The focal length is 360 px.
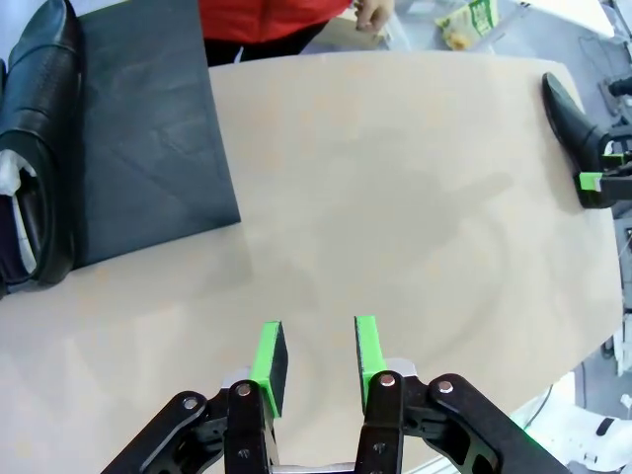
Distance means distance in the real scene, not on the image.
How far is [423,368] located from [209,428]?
1.349ft

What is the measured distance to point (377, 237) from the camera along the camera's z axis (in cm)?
44.0

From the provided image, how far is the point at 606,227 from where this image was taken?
57.1 centimetres

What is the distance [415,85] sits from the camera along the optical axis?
469 mm

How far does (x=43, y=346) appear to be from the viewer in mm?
330

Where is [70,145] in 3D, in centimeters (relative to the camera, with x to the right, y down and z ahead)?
(-21.8, -8.6, 25.5)

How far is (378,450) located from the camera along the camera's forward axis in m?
0.075

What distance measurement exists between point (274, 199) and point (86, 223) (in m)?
0.210

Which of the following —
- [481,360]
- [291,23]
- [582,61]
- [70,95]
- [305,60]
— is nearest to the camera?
[70,95]

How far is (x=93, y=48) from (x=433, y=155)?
1.425 feet

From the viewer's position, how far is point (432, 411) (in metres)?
0.091

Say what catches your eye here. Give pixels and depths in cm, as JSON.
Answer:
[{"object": "stand", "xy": [149, 148], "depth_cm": 30.3}]

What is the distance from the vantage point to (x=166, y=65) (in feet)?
0.950

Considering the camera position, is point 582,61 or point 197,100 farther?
point 582,61

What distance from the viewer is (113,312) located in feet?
1.173

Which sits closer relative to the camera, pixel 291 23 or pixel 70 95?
pixel 70 95

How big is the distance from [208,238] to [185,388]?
0.177 m

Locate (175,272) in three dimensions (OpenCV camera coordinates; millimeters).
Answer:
(-159, 32, 379)
